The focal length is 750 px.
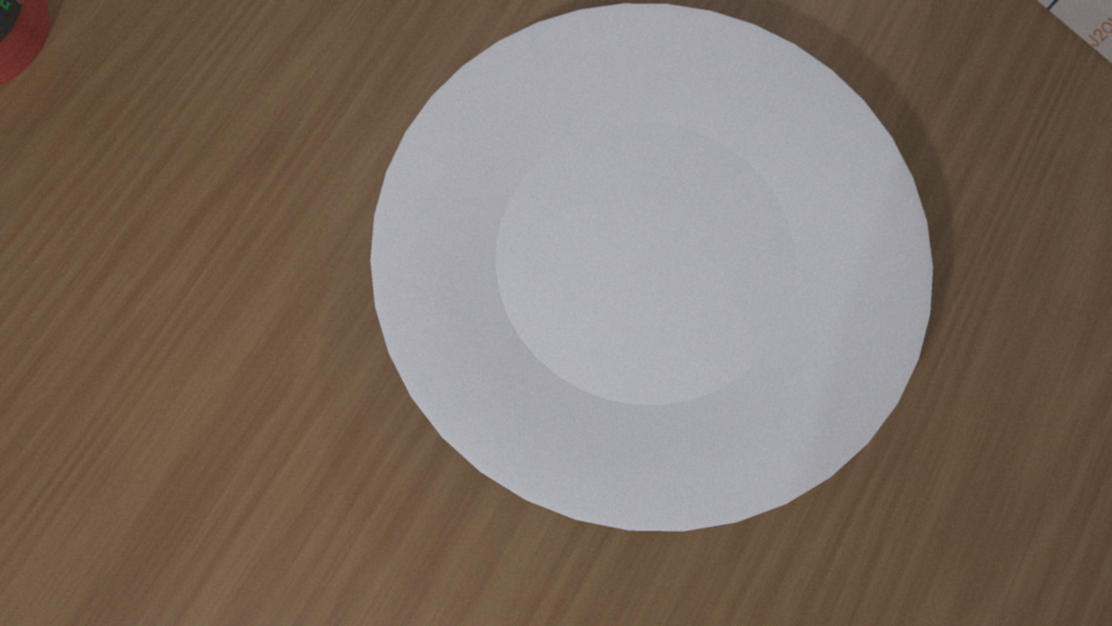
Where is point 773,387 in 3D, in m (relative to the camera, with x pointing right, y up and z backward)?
(0.071, -0.024, -0.246)

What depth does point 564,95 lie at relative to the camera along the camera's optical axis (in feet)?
0.897

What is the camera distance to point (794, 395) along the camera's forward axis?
24.3cm

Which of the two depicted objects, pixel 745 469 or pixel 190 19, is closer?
pixel 745 469

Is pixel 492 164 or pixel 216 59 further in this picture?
pixel 216 59

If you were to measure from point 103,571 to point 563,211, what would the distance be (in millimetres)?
190

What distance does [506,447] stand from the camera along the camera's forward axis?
23.3 cm

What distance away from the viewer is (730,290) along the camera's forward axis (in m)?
0.259

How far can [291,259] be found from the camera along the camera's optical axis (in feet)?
0.877

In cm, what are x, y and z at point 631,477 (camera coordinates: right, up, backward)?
(2.3, -5.1, -23.3)

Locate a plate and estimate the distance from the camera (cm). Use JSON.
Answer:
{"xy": [651, 267], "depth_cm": 26.2}

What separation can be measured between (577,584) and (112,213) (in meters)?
0.210

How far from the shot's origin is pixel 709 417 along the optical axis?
0.244 metres

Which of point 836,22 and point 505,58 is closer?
point 505,58

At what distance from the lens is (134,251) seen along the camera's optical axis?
26.8 centimetres

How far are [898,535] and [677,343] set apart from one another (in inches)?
3.66

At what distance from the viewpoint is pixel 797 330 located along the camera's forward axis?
0.830ft

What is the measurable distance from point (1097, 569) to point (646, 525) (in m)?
0.146
